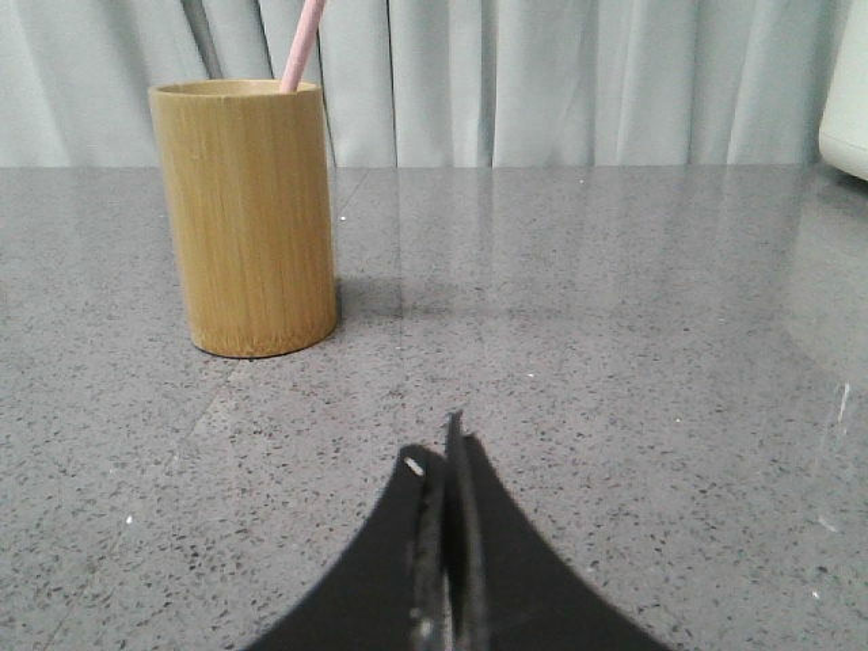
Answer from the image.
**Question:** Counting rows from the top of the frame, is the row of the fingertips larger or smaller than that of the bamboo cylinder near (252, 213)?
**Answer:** larger

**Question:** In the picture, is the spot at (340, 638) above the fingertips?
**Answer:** no

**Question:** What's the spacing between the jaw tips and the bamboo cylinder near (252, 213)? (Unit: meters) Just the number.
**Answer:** 0.230

